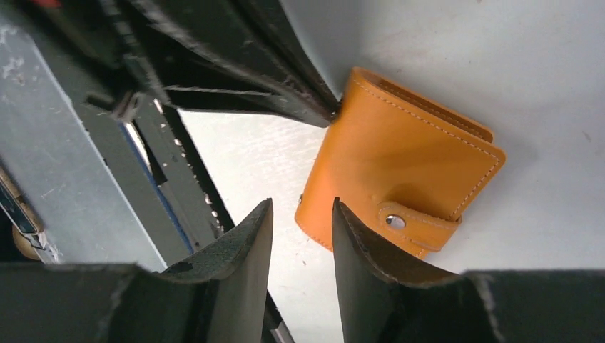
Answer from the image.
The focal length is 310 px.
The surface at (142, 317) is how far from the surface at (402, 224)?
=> ~134 mm.
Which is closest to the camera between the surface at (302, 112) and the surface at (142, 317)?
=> The surface at (142, 317).
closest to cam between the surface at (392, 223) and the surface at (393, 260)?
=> The surface at (393, 260).
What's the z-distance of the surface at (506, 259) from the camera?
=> ~162 mm.
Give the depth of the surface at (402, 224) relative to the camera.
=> ~151 mm.
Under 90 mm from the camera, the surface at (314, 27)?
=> No.
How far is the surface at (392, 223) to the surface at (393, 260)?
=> ~78 mm.
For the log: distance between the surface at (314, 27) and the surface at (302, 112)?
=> ~47 mm.
